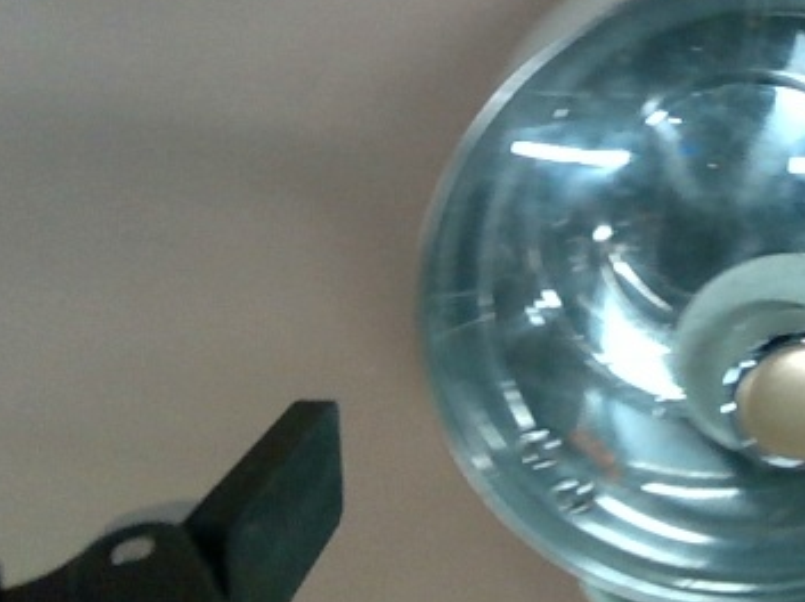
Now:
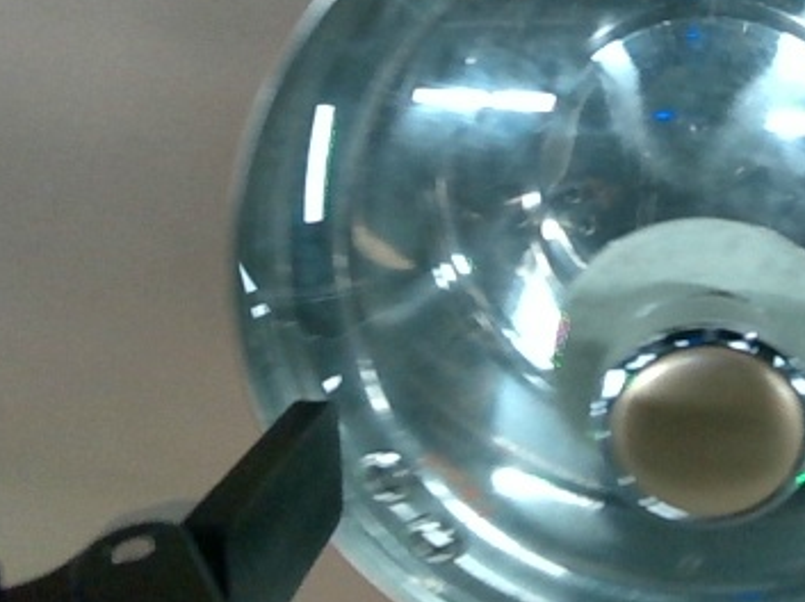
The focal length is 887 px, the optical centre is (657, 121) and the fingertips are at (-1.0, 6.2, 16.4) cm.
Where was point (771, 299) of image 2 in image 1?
out of view
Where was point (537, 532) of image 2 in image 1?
[650, 487]
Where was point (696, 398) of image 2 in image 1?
[796, 380]
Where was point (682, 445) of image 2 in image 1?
[788, 413]
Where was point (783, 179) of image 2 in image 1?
[804, 209]
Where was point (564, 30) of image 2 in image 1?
[629, 101]
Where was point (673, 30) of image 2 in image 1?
[715, 95]
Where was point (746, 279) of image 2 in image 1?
out of view
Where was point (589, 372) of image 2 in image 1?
[706, 367]
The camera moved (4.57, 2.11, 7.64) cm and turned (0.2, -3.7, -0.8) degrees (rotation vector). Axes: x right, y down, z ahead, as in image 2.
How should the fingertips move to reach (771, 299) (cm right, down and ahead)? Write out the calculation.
Same point in image 1: out of view, so can't triangulate
Depth by eye ≈ 17.8 cm
Right of the camera = (x − centre x) × depth ÷ focal length = (771 − 657) × 17.8 ÷ 887 = 2.3 cm
Down from the camera = (y − centre y) × depth ÷ focal length = (299 − 121) × 17.8 ÷ 887 = 3.6 cm
Offset = (right, down, depth) − fingertips = (2.3, 3.6, 17.8) − (-1.0, 6.2, 16.4) = (3.3, -2.6, 1.4) cm
Between the fingers? no
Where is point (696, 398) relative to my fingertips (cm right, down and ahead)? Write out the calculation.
Same point in image 1: (796, 380)
Lens distortion: small
With the camera's turn undone = (796, 380) rotated by (-0.2, 3.7, 0.8) degrees = (852, 389)
Parallax in x = 852 − 696 = 156 px
Pixels from centre = 852 − 657 = 195 px
Depth = (focal length × move right − pixels from centre × move ahead) ÷ parallax = (887 × 4.57 − 195 × 7.64) ÷ 156 = (4053.59 − 1489.8) ÷ 156 = 2563.79 ÷ 156 = 16.4 cm
Right of the camera = (x − centre x) × depth ÷ focal length = (696 − 657) × 16.4 ÷ 887 = 0.7 cm
Down from the camera = (y − centre y) × depth ÷ focal length = (398 − 121) × 16.4 ÷ 887 = 5.1 cm
Offset = (right, down, depth) − fingertips = (0.7, 5.1, 16.4) − (-1.0, 6.2, 16.4) = (1.7, -1.1, 0.0) cm
Between the fingers? maybe
